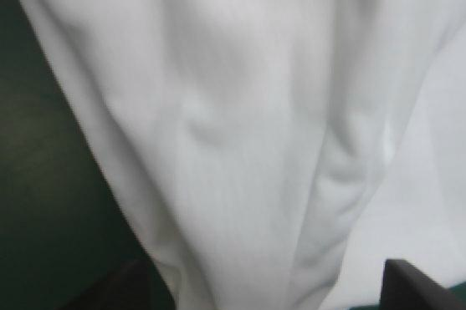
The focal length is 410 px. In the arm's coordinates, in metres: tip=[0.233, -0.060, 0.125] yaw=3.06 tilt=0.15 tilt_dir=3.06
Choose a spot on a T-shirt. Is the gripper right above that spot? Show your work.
T-shirt: at (268, 183)
Where the gripper would land: (264, 269)
Error right in the picture ~ 0.003 m
Error up in the picture ~ 0.025 m
Picture right, in the arm's axes = (cos(yaw), sin(yaw)) = (cos(3.06), sin(3.06)) = (-0.997, 0.082)
Picture up, in the arm's axes = (-sin(yaw), cos(yaw)) = (-0.082, -0.997)
Move = error right * picture right + error up * picture up = 0.003 * (-0.997, 0.082) + 0.025 * (-0.082, -0.997) = (-0.005, -0.025) m
New position = tip + move = (0.233, -0.060) + (-0.005, -0.025) = (0.228, -0.085) m
Distance to move = sqrt((-0.005)**2 + (-0.025)**2) = 0.025 m
Lined up (within 0.02 m)? 0.025 >= 0.02, so no
